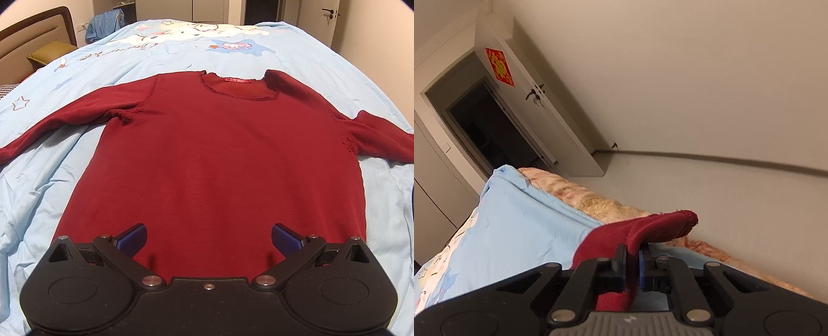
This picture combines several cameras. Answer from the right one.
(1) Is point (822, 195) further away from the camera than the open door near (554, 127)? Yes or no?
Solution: no
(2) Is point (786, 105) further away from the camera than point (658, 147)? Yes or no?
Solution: no
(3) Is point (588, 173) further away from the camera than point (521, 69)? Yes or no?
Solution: yes
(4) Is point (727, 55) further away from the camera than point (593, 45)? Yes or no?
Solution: no
